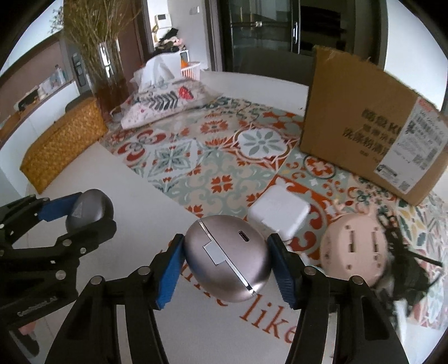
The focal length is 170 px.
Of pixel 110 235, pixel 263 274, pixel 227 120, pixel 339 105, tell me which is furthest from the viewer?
pixel 227 120

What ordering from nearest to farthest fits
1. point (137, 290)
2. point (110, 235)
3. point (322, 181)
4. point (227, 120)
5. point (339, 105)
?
point (137, 290) < point (110, 235) < point (339, 105) < point (322, 181) < point (227, 120)

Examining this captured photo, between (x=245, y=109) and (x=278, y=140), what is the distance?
0.133 m

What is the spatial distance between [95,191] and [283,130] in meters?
0.281

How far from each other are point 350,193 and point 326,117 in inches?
3.95

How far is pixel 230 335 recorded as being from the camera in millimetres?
101

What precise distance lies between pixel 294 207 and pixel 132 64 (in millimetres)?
2205

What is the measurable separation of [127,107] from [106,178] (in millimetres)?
208

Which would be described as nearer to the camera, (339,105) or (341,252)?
(341,252)

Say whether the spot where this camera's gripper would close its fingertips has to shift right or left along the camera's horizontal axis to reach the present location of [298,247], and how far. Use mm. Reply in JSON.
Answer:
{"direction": "right", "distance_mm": 66}

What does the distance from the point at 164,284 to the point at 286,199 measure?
11.8 centimetres

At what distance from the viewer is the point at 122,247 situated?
0.510 ft

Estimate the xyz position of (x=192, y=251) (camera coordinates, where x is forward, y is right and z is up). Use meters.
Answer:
(0.102, -0.021, -0.036)

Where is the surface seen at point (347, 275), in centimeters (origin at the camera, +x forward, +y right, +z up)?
(9.5, 9.2, -6.2)

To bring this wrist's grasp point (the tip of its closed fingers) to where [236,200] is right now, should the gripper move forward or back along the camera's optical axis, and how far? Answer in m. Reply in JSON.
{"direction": "forward", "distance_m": 0.056}

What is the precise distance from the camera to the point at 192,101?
32.9 cm

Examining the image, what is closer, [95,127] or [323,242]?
[323,242]

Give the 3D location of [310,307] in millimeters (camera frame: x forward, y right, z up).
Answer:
(52, 34, -46)

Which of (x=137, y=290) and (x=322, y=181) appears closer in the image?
(x=137, y=290)

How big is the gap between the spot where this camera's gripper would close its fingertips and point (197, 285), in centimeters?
5.0

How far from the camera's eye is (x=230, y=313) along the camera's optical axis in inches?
4.48

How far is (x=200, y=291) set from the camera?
127 mm

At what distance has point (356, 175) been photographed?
0.642ft

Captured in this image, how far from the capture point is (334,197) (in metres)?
0.178

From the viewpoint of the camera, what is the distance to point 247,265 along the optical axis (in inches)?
3.60

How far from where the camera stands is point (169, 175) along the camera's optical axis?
21.7 centimetres

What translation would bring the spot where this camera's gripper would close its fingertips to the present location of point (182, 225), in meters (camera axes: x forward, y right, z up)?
(0.040, -0.046, 0.003)
